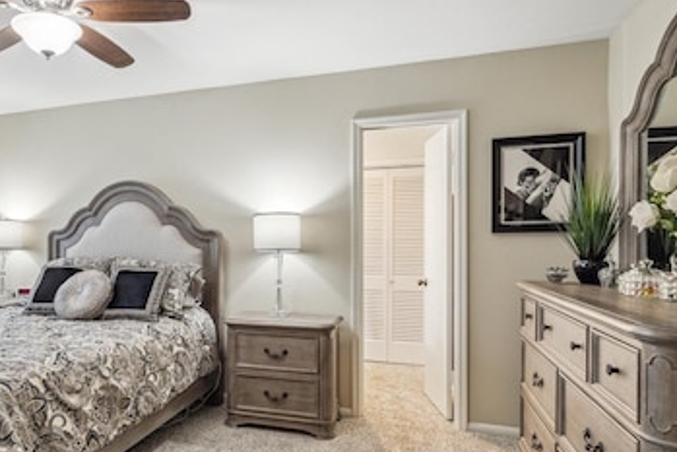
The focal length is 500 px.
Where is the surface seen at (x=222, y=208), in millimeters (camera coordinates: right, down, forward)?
(-935, -133, 3814)

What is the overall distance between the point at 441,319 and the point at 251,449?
1621 mm

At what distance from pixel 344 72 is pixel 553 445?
2.63 meters

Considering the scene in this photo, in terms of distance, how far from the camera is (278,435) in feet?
10.2

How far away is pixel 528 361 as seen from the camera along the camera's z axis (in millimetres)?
2901

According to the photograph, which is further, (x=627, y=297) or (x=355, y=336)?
(x=355, y=336)

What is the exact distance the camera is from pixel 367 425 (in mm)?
3405

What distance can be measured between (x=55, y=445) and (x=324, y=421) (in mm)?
1720

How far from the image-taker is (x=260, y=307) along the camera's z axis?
3.74 m

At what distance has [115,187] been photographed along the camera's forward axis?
386cm

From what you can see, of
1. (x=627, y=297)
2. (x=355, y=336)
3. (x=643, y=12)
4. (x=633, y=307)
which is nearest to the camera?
(x=633, y=307)

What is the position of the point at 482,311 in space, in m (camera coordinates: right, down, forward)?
(0.88, 0.57, 3.51)

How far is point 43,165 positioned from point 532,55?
3893 millimetres

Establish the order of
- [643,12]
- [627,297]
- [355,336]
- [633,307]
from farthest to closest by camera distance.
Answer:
[355,336] → [643,12] → [627,297] → [633,307]

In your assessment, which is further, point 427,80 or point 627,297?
point 427,80

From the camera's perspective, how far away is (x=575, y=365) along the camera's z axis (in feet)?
6.94

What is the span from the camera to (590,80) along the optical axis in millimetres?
3481

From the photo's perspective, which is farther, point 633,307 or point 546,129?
point 546,129

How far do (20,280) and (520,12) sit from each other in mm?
4304

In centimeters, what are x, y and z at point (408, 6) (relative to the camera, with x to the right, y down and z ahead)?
(32, -113, 283)

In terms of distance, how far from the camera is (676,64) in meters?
2.54

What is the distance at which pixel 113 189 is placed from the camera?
152 inches

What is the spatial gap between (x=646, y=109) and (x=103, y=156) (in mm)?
3631
